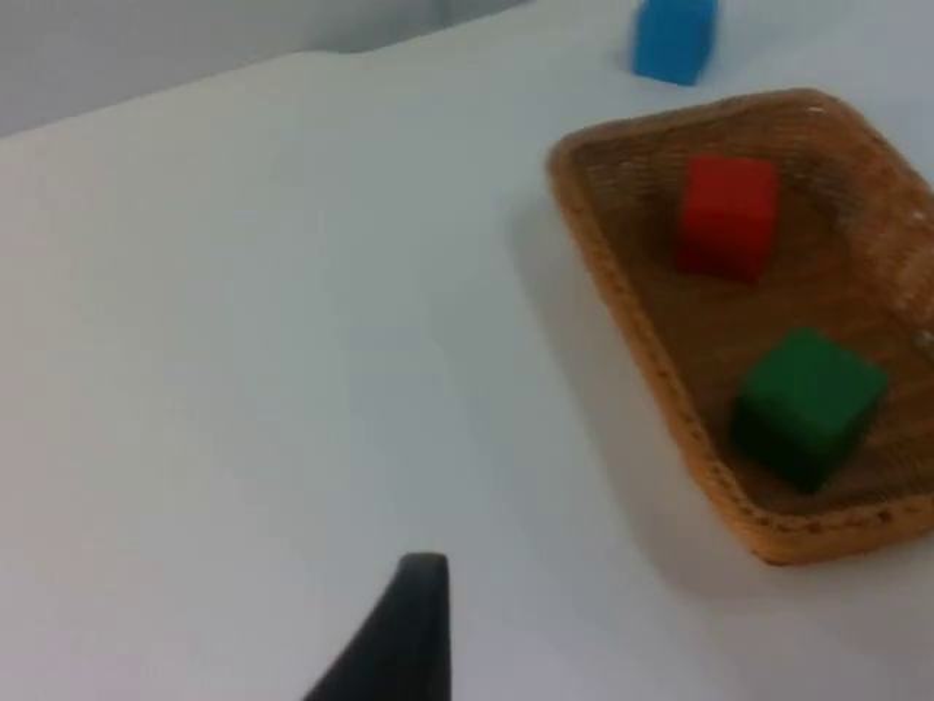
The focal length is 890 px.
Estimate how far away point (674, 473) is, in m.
0.46
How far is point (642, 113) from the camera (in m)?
0.67
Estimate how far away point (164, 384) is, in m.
0.52
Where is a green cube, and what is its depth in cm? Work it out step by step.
Position in the image: (809, 397)
Edge pixels: (764, 466), (843, 347)
Size in the image = √((843 - 764)² + (466 - 347)²) = 143 px
Actual size ≈ 6.8 cm
Depth = focal length · actual size / size in the image = 890 · 6.8 / 143 = 42.3 cm
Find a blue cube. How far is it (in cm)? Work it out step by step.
Position in the image: (676, 29)
Edge pixels: (635, 38), (713, 43)
Size in the image = √((713 - 635)² + (43 - 38)²) = 78 px
Actual size ≈ 5.8 cm
Depth = focal length · actual size / size in the image = 890 · 5.8 / 78 = 66.2 cm
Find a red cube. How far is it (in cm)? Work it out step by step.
Position in the image: (731, 197)
Edge pixels: (720, 275), (736, 158)
Size in the image = √((736 - 720)² + (275 - 158)²) = 118 px
Actual size ≈ 6.8 cm
Depth = focal length · actual size / size in the image = 890 · 6.8 / 118 = 51.3 cm
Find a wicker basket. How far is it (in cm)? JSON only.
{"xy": [851, 269], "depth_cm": 53.7}
